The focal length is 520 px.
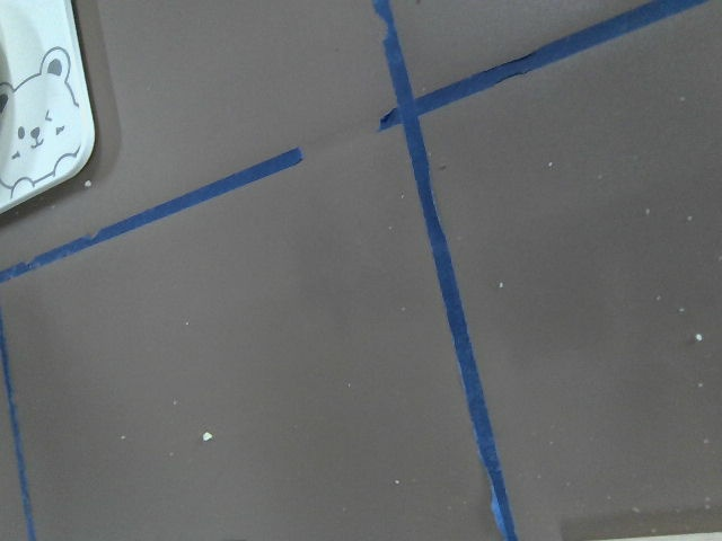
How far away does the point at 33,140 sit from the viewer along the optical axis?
42.7 centimetres

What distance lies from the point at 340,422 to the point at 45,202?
30.7cm

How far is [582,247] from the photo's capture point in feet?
0.855

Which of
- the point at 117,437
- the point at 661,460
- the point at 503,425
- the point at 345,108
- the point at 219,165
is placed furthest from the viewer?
the point at 117,437

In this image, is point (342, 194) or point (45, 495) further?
point (45, 495)

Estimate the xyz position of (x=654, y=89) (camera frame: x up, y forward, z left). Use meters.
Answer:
(0.085, 0.247, -0.139)

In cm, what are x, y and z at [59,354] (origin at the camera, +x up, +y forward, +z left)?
(-6.9, 42.0, 24.5)

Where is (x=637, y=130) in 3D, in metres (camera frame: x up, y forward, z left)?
(0.067, 0.250, -0.132)

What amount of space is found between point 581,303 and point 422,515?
0.148 meters

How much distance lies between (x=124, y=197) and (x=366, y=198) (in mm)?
197

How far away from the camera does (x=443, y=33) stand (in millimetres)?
290

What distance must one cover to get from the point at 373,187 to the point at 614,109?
0.430 ft

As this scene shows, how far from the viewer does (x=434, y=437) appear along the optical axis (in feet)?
0.958

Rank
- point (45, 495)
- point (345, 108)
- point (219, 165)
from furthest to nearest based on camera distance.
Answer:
point (45, 495), point (219, 165), point (345, 108)

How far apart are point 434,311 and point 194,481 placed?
21.2cm

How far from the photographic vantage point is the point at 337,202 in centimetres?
31.7

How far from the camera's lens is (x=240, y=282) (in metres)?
0.346

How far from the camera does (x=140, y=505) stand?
1.256 feet

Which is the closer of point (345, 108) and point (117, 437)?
point (345, 108)

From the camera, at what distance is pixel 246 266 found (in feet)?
1.131

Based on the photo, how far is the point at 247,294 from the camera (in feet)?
1.129

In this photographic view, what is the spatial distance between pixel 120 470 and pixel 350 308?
0.231m

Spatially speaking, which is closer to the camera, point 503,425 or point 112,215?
point 503,425
